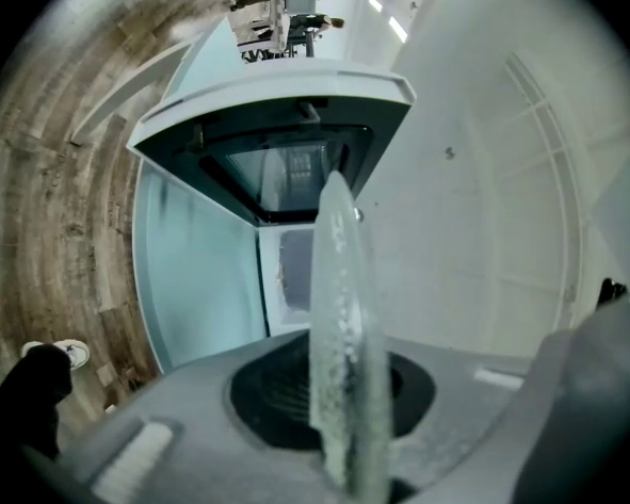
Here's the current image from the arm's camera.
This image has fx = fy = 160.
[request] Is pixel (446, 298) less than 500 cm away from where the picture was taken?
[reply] Yes
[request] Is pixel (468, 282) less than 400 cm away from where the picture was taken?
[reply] Yes
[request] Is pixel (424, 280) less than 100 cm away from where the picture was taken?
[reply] No
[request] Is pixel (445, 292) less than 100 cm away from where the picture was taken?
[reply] No
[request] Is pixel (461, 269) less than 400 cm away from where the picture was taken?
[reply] Yes
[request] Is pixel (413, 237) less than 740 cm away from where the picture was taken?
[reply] Yes
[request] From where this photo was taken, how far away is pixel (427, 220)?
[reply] 290 cm
